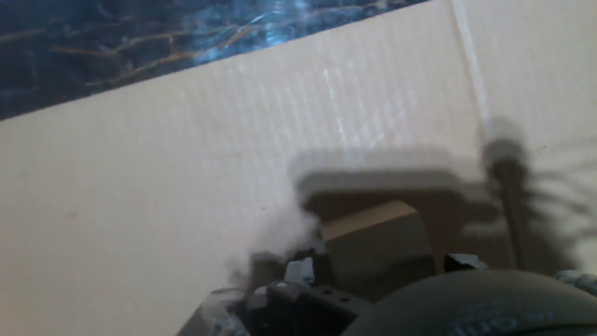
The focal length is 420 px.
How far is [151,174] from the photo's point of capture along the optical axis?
0.257 m

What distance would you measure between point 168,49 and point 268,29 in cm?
6.1

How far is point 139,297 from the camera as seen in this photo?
0.264 metres

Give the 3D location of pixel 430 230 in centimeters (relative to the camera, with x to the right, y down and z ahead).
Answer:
(7.8, 3.7, 26.2)

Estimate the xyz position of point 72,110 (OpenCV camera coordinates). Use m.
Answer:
(-0.139, -0.036, 0.254)

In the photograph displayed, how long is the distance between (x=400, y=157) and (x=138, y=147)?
0.159 meters

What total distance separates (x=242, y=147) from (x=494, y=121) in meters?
0.153

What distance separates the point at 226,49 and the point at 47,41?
0.106 metres

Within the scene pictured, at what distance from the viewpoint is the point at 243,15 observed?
250 mm

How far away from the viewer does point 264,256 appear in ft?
0.862

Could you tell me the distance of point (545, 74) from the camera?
0.827 ft

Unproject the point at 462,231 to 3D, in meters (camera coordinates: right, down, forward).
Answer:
(0.097, 0.038, 0.262)

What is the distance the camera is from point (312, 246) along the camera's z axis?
0.262 metres

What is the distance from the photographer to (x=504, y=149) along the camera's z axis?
0.842ft

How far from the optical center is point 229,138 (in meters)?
0.256

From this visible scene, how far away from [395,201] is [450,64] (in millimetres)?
88

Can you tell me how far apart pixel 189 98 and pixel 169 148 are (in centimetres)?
3.3

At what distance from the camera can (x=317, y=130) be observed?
10.06 inches
